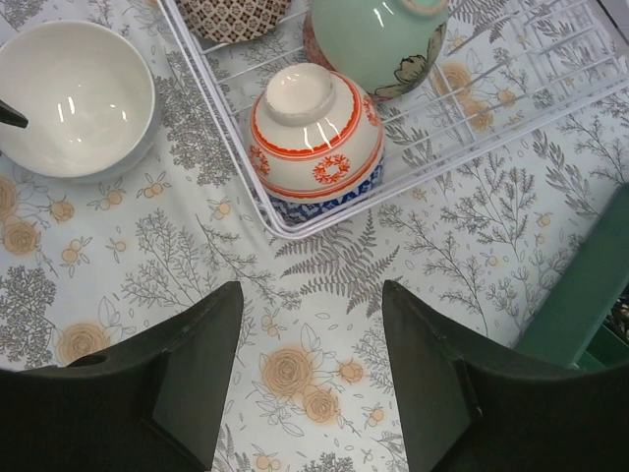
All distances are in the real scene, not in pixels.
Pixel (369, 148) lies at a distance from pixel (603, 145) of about 27.9 cm.
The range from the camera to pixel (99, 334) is 32.2 cm.
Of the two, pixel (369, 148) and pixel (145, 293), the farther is pixel (145, 293).
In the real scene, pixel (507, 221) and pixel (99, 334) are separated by 38.2 cm, point to point.
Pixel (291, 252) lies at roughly 34.5 cm from the camera.
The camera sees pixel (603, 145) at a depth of 38.8 cm.
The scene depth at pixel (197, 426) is 9.4 cm.
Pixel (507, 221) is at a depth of 37.0 cm.
